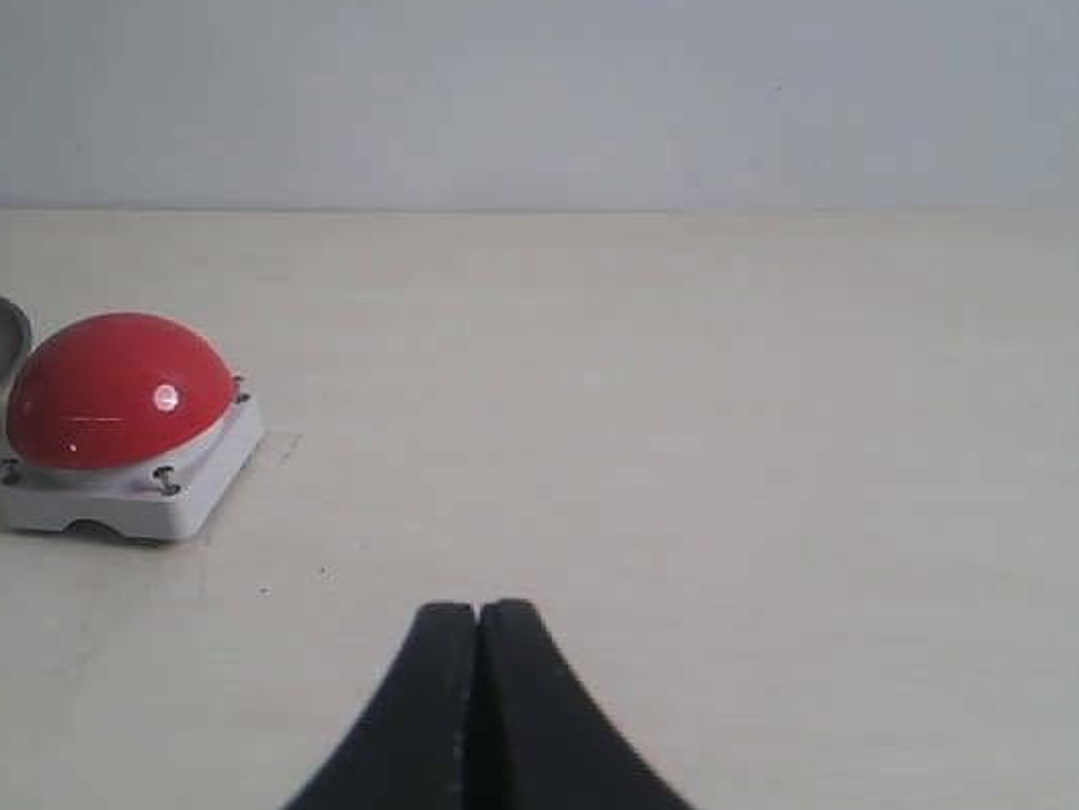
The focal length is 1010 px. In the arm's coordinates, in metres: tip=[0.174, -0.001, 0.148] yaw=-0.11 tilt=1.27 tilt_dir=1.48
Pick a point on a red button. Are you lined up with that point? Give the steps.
Red button: at (122, 388)
Where the gripper would land if lowered straight down: below the image
Offset right in the image ≈ -0.141 m
Offset up in the image ≈ 0.243 m
Image right, in the arm's axes = (cos(yaw), sin(yaw)) = (cos(-0.11), sin(-0.11)) = (0.994, -0.110)
Image up, in the arm's axes = (-sin(yaw), cos(yaw)) = (0.110, 0.994)
Move = offset right * image right + offset up * image up = -0.141 * (0.994, -0.110) + 0.243 * (0.110, 0.994) = (-0.113, 0.257) m
Target = tip + move = (0.174, -0.001) + (-0.113, 0.257) = (0.061, 0.256) m
Length of the move = sqrt((-0.113)^2 + 0.257^2) = 0.281 m
Lined up (within 0.02 m)? 0.281 >= 0.02, so no
